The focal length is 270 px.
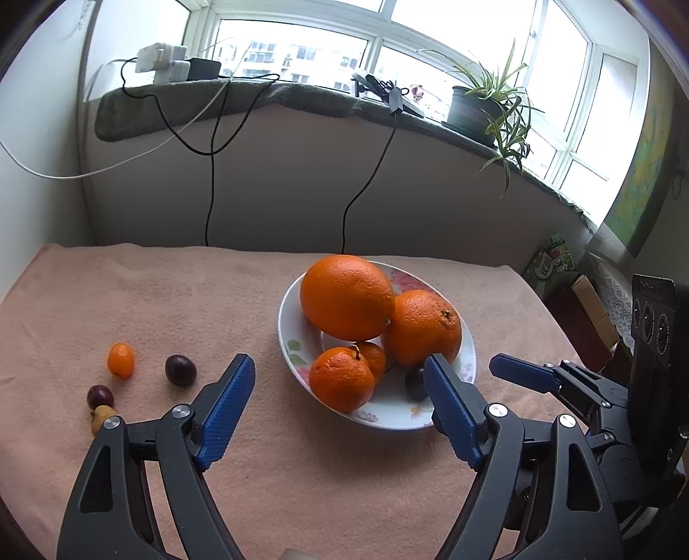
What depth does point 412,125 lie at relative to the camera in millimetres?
367

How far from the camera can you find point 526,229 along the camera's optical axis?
60.3 cm

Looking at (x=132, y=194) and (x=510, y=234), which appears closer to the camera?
(x=132, y=194)

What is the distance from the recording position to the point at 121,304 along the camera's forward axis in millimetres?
192

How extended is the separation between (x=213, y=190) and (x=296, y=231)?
159 mm

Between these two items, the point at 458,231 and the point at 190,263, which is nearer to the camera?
the point at 190,263

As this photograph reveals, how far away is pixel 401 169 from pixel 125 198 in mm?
483

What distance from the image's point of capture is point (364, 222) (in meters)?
0.472

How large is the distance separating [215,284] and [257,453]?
166mm

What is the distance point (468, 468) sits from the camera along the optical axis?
0.156 metres

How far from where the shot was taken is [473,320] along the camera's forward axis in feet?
0.997

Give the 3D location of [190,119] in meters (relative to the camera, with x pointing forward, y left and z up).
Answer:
(0.278, 0.213, 0.239)

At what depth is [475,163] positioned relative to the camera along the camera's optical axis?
0.438 m

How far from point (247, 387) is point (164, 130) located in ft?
1.286

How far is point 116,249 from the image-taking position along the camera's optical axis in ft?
0.778

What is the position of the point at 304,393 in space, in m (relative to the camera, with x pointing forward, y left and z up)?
(0.189, 0.027, -0.082)

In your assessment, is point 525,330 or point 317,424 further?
point 525,330

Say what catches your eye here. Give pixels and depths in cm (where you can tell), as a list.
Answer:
- longan [101, 420]
- reddish grape [100, 396]
- kumquat [121, 359]: 14.4 cm
- pink cloth [151, 301]: 20.8 cm
